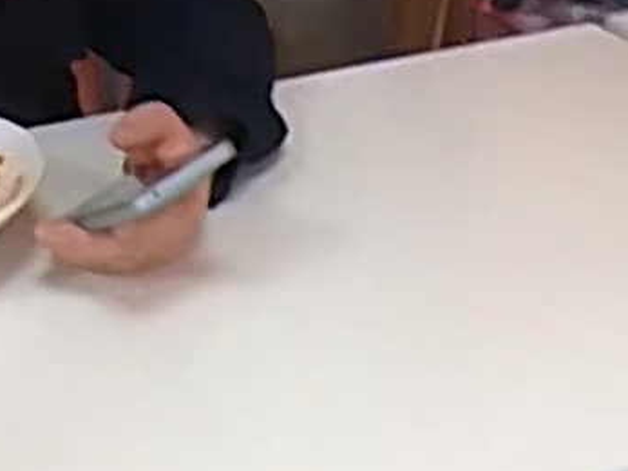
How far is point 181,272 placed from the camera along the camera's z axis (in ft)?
3.070

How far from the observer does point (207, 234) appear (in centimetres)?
97.4

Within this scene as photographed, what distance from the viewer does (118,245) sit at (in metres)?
0.868

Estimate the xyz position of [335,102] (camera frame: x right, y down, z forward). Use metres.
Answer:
(0.020, -0.117, 1.190)

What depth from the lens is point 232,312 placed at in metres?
0.914

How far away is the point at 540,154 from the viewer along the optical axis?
1.097 meters

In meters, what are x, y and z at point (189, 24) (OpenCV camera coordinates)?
(-0.106, -0.181, 1.162)

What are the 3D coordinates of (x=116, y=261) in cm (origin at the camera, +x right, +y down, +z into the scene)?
(-12.8, 1.7, 89.5)

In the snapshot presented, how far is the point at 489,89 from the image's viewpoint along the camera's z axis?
122.0cm

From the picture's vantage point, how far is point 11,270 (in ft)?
3.141

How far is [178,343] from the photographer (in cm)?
89.8

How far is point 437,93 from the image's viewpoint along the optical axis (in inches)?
47.81
